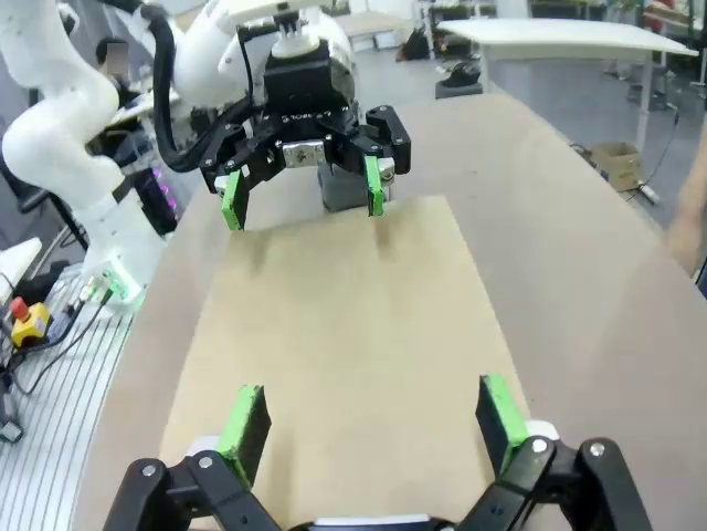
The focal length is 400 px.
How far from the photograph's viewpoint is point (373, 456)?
6.57 inches

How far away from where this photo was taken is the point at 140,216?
0.638 meters

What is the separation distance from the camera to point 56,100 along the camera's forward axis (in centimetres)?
43.4

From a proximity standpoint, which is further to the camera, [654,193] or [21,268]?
[654,193]

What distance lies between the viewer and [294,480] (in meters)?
0.162

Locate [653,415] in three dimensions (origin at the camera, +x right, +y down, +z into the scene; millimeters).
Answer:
(216, 101, 219)

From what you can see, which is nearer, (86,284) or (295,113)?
(295,113)

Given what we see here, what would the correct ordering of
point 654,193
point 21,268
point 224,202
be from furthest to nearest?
point 654,193 > point 21,268 > point 224,202

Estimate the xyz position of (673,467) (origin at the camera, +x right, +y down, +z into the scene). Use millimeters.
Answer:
(216, 131, 186)

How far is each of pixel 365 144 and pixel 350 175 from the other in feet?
0.566

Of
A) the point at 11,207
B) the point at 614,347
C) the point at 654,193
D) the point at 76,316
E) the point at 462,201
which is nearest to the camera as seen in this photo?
the point at 614,347

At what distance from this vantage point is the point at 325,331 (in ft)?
0.750

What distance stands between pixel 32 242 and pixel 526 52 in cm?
164.3

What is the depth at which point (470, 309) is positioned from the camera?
0.730ft

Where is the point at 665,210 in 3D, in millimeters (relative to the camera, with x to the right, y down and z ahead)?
(1643, -336, 1644)

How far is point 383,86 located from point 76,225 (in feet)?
9.389

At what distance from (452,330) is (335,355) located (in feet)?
0.215

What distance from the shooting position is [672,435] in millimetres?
202

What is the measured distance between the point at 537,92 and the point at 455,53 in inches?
49.11

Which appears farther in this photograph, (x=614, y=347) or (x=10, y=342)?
(x=10, y=342)

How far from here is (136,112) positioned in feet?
5.844

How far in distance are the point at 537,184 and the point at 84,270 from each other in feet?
2.491

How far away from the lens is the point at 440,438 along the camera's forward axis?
169 mm
